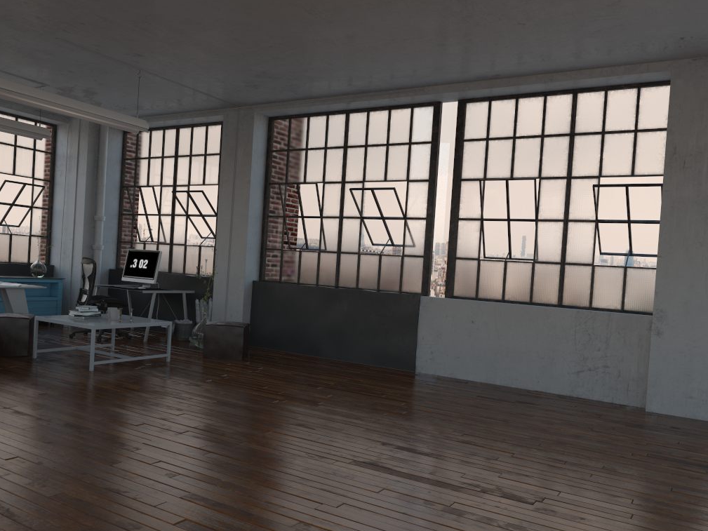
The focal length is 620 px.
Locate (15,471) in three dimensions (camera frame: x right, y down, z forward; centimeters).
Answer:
(-175, 107, 318)

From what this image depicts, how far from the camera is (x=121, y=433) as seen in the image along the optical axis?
4.00 m

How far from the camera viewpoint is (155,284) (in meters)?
9.54

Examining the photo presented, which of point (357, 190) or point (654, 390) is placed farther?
point (357, 190)

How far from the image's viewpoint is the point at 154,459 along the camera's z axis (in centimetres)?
352

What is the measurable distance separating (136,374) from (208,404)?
4.67 feet

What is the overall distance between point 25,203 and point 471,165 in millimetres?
6971

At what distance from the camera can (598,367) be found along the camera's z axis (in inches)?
244

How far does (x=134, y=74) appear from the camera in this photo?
24.1ft

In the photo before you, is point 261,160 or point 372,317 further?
point 261,160

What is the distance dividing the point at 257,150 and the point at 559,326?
15.0 ft

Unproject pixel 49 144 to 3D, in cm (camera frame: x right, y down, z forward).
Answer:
(-490, -195, 1006)

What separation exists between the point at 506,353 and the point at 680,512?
349cm

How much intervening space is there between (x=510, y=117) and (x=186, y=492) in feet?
17.6

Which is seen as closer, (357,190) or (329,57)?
(329,57)

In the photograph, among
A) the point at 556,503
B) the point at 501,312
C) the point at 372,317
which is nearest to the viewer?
the point at 556,503

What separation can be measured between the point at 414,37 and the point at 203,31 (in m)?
1.94

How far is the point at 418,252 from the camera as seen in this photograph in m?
7.42

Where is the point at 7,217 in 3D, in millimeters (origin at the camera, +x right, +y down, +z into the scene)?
(-5407, -754, 9720)

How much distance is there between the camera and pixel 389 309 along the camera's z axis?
7418 millimetres

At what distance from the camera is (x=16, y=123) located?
767 centimetres

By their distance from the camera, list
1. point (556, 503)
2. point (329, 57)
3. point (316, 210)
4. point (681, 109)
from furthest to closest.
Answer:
point (316, 210)
point (329, 57)
point (681, 109)
point (556, 503)

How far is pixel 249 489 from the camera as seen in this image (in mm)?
3151
